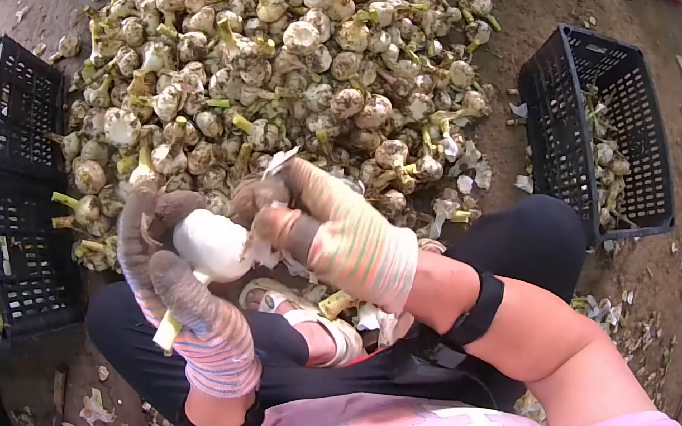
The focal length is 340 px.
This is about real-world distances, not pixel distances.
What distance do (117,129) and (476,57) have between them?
0.801m

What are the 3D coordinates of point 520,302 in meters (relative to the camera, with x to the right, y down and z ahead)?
(0.138, 0.070, 0.232)

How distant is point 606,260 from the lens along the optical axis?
2.370 feet

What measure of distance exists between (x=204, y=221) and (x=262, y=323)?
387 mm

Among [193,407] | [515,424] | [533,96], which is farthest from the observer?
[533,96]

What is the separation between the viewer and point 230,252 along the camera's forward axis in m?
0.204

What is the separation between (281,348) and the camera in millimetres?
506

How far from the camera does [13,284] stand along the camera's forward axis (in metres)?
0.362

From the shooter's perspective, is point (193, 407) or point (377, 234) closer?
point (377, 234)

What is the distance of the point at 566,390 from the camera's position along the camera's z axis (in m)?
0.215

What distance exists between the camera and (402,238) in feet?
0.727

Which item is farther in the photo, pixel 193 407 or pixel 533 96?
pixel 533 96

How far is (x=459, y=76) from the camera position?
683mm

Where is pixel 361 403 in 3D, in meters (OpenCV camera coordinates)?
(0.023, 0.189, 0.303)

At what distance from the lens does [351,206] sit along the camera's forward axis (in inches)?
8.40

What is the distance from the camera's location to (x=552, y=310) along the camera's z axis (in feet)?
0.762

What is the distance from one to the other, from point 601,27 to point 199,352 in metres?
1.331

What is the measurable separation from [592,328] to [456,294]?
14.7 centimetres

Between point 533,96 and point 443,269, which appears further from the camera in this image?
point 533,96

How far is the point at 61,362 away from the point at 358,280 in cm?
74.0

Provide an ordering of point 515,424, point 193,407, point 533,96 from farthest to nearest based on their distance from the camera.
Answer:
point 533,96
point 193,407
point 515,424

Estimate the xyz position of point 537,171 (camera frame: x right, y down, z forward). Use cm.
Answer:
(46.6, -8.9, 71.1)

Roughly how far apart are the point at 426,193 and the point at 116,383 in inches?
30.50
